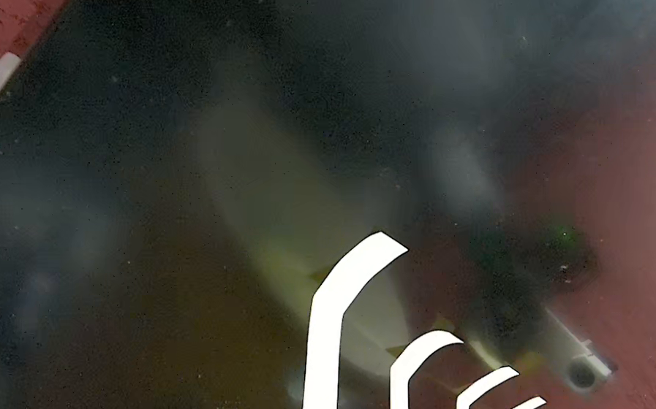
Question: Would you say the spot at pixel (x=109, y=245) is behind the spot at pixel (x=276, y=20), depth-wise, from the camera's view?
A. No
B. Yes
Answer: B. Yes

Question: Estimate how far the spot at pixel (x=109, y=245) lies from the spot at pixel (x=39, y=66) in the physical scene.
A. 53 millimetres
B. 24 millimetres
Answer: A. 53 millimetres

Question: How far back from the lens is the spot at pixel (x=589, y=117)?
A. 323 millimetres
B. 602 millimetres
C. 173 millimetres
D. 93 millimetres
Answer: C. 173 millimetres

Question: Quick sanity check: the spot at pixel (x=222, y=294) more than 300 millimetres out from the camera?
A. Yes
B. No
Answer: B. No

